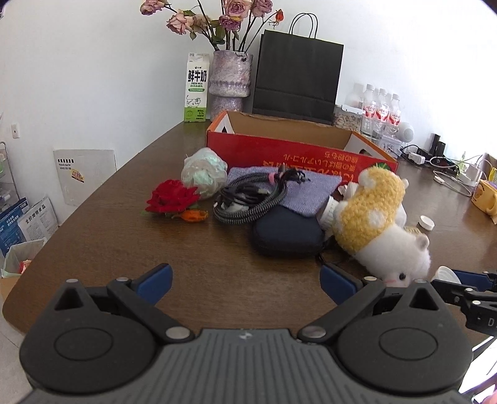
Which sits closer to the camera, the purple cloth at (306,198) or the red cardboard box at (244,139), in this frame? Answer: The purple cloth, it seems.
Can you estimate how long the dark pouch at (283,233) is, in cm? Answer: About 7.3 cm, I think.
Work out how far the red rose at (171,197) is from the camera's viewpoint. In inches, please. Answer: Looks like 9.7 in.
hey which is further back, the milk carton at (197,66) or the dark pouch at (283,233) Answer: Probably the milk carton.
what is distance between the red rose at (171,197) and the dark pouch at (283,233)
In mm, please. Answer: My estimate is 126 mm.
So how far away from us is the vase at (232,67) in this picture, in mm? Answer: Its depth is about 599 mm.
